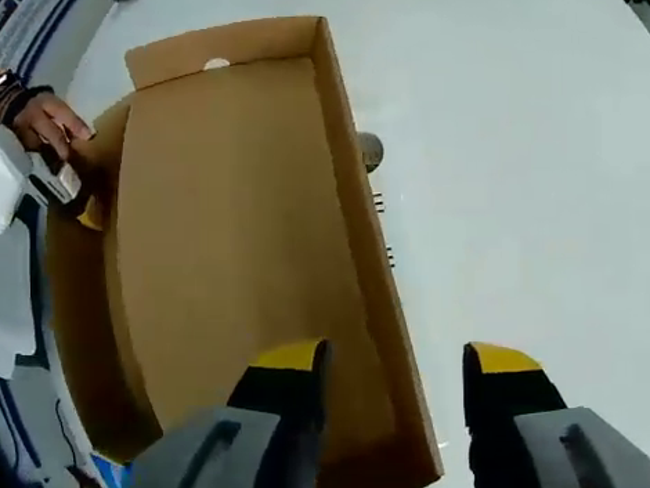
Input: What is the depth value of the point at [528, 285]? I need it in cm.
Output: approximately 19.4 cm
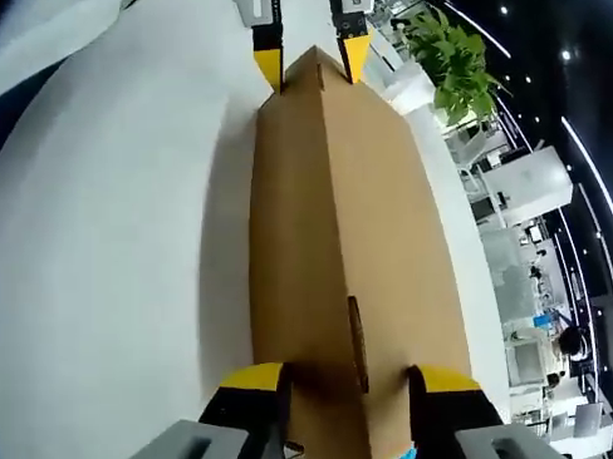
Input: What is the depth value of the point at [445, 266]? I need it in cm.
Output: approximately 18.7 cm
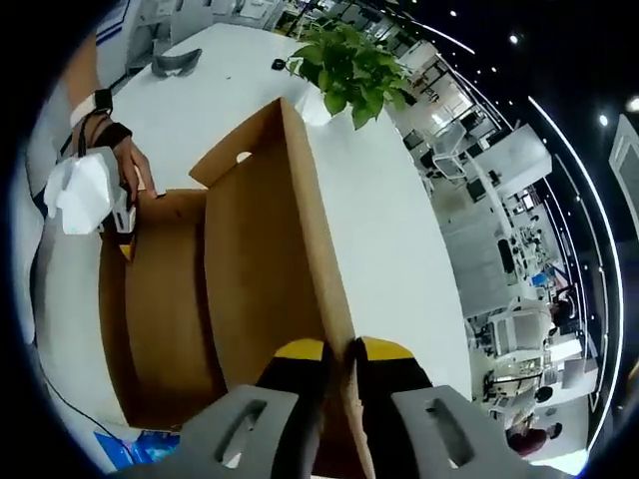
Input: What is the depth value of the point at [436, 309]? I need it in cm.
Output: approximately 55.3 cm
